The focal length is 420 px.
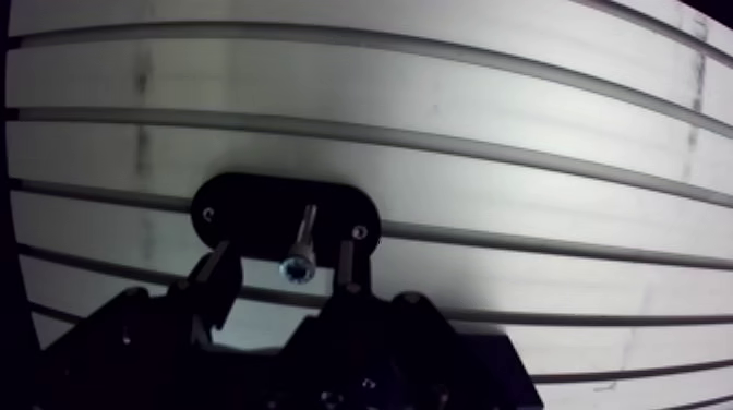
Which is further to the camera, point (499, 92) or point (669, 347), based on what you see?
point (669, 347)

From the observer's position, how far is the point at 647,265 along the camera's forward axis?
0.237 meters

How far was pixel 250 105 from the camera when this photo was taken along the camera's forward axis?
0.687 feet

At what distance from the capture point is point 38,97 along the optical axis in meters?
0.204

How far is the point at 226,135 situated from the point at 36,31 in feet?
0.530

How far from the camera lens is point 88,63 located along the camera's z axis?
0.200 metres

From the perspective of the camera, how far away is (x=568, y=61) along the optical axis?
20.1cm

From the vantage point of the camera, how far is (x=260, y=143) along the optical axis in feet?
0.707

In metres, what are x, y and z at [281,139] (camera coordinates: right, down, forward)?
(-0.042, -0.041, 0.215)

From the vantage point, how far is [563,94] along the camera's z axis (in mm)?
206

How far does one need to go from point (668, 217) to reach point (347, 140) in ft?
0.714

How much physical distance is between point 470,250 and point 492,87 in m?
0.092

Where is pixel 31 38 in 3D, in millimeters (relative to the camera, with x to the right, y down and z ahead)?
(-224, -120, 197)

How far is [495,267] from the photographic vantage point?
0.236 meters

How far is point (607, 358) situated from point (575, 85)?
19.6 cm

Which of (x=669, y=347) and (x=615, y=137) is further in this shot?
(x=669, y=347)

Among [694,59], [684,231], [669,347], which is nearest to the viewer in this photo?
[694,59]

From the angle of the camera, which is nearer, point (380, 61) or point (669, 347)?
point (380, 61)

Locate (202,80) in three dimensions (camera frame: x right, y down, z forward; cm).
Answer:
(-8.6, -7.3, 20.5)

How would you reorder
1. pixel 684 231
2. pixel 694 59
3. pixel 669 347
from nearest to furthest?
1. pixel 694 59
2. pixel 684 231
3. pixel 669 347

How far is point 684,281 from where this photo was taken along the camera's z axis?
9.49 inches

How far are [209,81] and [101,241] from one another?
0.416 feet

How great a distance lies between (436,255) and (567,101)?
116 millimetres
